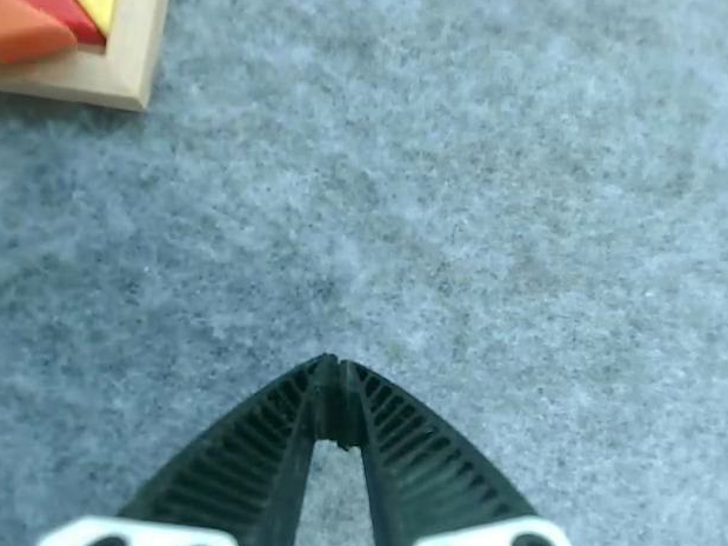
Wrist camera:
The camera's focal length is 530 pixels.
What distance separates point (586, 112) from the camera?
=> 14.5 centimeters.
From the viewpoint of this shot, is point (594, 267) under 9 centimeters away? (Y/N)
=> N.
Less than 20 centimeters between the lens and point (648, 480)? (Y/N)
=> Y.
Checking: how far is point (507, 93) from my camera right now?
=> 14.4 centimeters.
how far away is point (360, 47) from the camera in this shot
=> 14.3 centimeters.
